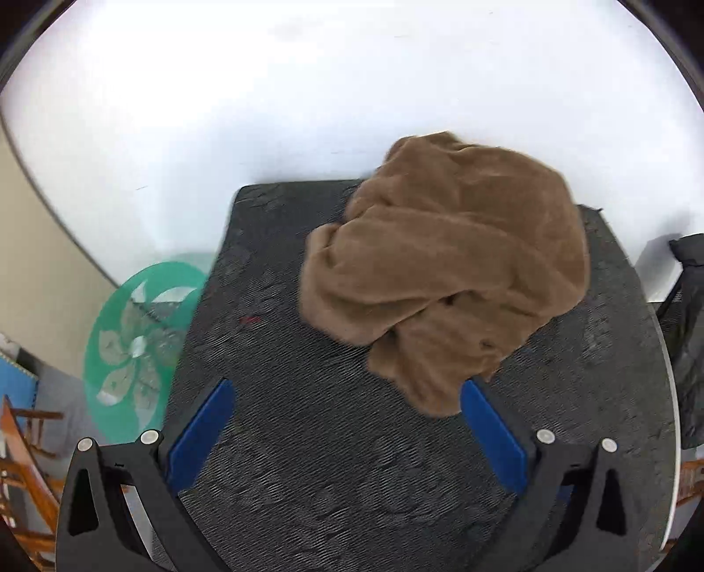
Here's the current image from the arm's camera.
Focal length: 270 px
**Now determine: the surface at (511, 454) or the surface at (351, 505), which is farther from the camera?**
The surface at (351, 505) is deeper.

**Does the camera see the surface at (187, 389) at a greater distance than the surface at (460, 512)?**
yes

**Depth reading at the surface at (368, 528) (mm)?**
It's 147 mm away.

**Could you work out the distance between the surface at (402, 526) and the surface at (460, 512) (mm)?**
Estimated: 46 mm.

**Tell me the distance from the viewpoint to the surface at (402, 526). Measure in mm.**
Depth: 146 mm.

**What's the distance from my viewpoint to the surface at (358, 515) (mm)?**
The depth is 154 mm.

